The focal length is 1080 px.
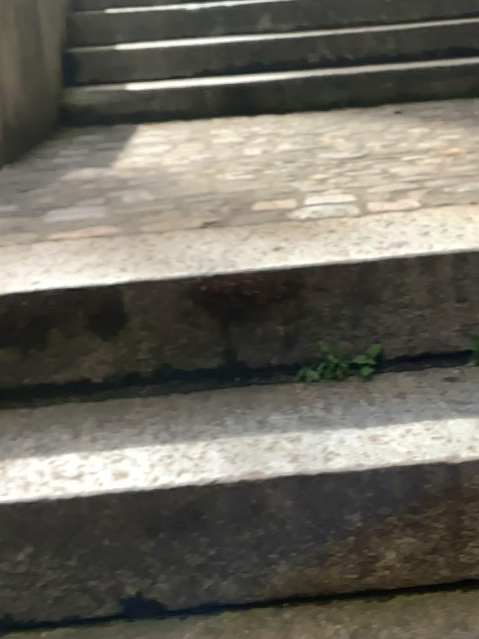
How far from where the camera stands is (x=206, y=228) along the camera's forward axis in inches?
72.2

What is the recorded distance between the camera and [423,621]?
1282mm

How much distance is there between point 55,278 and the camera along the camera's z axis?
1577 mm

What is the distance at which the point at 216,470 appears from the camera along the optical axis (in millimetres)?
1317

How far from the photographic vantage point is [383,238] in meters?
1.60

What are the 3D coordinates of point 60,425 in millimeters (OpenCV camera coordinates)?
(-243, 142, 1528)

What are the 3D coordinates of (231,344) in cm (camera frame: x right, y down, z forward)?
(-1, 4, 160)

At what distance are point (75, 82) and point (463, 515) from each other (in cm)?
342

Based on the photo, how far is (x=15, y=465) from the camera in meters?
1.36

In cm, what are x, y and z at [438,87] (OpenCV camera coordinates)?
(79, -92, 420)

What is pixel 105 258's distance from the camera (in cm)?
168

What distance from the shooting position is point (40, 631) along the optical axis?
135 cm

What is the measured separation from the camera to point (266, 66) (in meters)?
4.45
